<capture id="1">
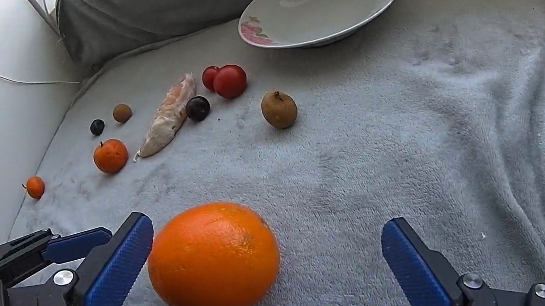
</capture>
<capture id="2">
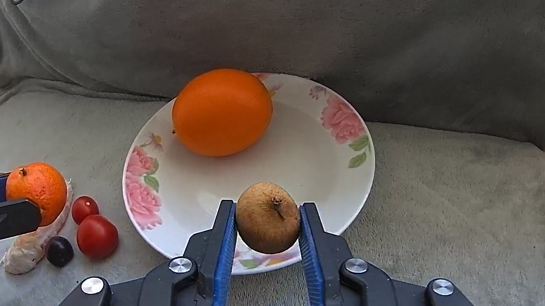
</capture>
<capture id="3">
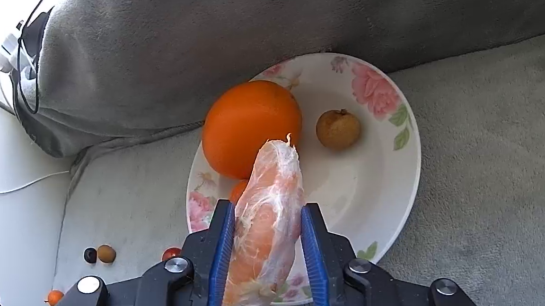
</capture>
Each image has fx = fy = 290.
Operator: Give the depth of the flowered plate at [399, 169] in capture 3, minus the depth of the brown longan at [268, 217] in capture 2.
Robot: 3.9 cm
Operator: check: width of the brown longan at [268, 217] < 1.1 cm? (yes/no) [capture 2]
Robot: no
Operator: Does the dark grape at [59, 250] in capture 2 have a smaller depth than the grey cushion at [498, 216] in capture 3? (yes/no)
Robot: no
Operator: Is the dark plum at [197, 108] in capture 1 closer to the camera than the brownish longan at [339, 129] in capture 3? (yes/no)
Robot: no
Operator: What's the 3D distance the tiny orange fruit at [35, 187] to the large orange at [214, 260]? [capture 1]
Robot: 41.6 cm
